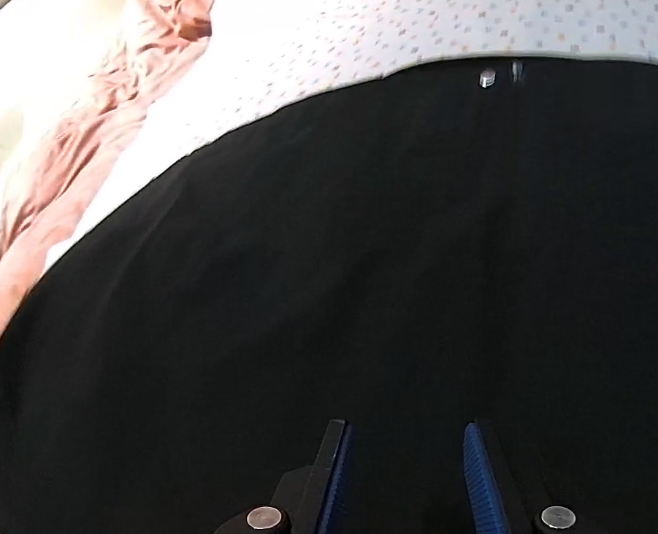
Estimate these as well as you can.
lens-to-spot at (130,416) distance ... 24.0 cm
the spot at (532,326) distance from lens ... 16.5 cm
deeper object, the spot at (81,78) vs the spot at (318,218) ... the spot at (81,78)
